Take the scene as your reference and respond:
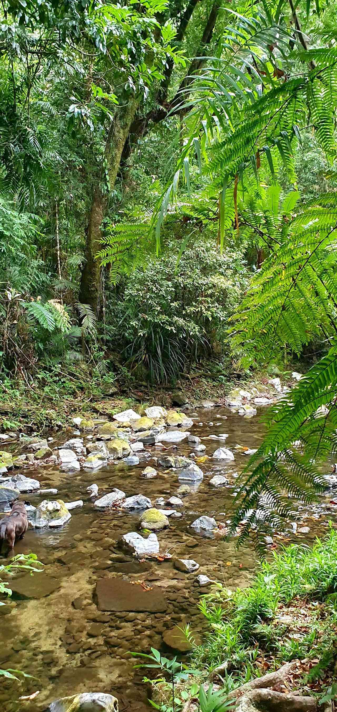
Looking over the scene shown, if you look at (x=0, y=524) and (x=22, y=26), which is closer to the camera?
(x=22, y=26)

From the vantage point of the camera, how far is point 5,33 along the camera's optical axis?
2.48 metres

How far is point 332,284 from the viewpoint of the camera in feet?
3.84

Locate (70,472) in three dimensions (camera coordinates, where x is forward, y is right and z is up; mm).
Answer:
(4727, -1086, -1301)

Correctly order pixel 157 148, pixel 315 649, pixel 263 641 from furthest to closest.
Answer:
pixel 157 148 → pixel 263 641 → pixel 315 649

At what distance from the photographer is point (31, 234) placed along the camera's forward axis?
606 centimetres

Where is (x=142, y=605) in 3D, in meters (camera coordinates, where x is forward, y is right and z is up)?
(2.48, -0.15, -1.46)

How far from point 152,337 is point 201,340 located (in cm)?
122

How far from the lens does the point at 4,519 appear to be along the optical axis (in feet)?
10.3

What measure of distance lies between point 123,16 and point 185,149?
2894 mm

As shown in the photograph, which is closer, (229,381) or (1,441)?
(1,441)

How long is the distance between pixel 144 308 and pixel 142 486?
13.0 feet

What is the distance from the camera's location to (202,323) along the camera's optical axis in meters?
8.21

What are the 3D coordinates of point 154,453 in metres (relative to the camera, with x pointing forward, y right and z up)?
(5.43, -0.17, -1.25)

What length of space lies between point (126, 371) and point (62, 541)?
4628mm

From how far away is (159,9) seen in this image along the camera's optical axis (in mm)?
3896

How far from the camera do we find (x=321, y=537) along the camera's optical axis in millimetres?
3000

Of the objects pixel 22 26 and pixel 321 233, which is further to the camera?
pixel 22 26

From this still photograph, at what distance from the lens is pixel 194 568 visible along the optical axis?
280cm

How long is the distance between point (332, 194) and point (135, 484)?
3.78 metres

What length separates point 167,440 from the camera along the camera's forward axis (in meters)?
5.97

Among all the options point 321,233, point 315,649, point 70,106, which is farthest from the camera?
point 70,106

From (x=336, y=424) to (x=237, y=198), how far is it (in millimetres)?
713
